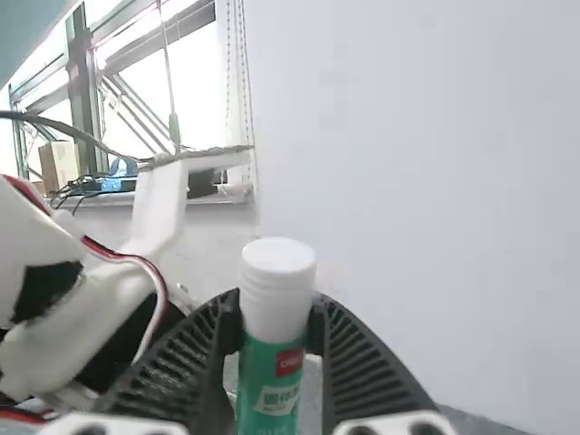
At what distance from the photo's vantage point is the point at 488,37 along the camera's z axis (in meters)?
0.40

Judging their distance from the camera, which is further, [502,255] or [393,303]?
[393,303]

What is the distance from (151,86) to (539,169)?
3.124 ft

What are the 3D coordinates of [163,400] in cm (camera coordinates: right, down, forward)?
(-2.7, 3.6, 8.1)

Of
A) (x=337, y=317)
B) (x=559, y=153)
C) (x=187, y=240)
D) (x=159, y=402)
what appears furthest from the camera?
(x=187, y=240)

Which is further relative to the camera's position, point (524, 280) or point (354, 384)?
point (524, 280)

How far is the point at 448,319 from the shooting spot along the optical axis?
0.46m

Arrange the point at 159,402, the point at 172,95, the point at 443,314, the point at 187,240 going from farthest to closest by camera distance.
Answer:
the point at 172,95 > the point at 187,240 > the point at 443,314 > the point at 159,402

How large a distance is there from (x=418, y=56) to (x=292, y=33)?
199 mm

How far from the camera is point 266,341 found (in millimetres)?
115

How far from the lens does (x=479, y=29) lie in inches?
16.06

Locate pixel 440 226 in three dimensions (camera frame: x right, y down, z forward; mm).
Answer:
(158, 9, 454)

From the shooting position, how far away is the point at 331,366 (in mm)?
93

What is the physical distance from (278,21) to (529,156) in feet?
1.27

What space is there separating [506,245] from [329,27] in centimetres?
34.1

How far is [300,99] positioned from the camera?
1.872 ft

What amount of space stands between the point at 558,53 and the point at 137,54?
3.312 ft

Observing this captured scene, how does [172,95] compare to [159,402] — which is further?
[172,95]

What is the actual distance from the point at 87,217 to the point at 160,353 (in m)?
1.12

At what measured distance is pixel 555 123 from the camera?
1.213ft

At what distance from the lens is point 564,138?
0.37m

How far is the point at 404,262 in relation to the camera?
0.49 m

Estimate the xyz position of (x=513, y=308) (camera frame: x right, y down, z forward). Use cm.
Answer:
(21.6, 9.1, 41.2)
